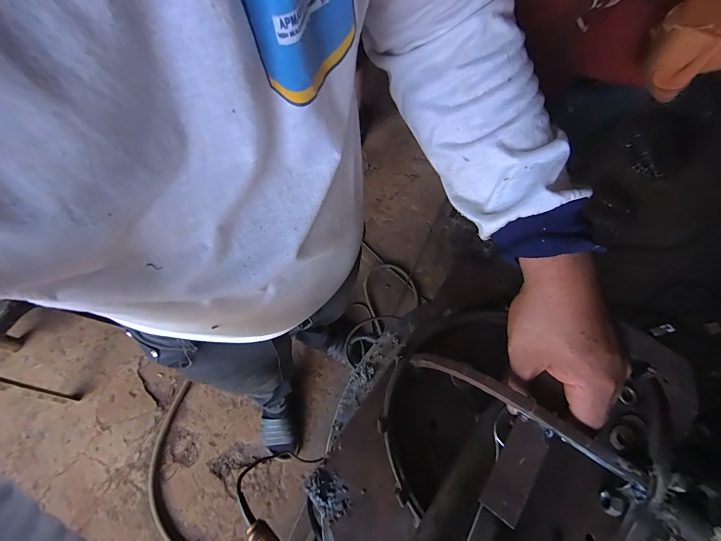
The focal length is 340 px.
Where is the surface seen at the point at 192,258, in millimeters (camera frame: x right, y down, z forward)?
(-109, -8, 223)

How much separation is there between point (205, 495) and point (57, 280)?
1069mm

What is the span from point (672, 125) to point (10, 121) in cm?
200.2

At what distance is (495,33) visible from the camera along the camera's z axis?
0.777 ft

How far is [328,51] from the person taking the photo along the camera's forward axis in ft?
0.602

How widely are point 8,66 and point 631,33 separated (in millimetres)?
661

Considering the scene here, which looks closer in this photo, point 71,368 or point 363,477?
point 363,477

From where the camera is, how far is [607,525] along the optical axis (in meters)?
0.316

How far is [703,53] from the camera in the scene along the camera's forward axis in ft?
1.253

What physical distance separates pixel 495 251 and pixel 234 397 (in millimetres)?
1012

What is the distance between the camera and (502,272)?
1.302 ft

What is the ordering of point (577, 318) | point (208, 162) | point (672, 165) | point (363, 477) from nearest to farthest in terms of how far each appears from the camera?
point (208, 162) < point (577, 318) < point (363, 477) < point (672, 165)

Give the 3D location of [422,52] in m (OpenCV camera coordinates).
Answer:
(0.046, -0.160, 0.252)

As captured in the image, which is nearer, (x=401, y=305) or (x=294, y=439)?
(x=294, y=439)

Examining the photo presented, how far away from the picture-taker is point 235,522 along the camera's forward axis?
0.991m

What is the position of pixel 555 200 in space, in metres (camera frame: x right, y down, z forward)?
(0.130, -0.047, 0.229)

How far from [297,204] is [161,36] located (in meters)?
0.110

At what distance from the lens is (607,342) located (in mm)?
238

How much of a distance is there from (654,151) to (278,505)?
76.57 inches

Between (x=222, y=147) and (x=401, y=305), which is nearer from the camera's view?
(x=222, y=147)

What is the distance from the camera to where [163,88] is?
16.2cm

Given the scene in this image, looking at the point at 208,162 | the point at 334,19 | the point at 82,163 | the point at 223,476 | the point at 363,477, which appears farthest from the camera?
the point at 223,476

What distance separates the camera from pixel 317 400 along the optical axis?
1.123m
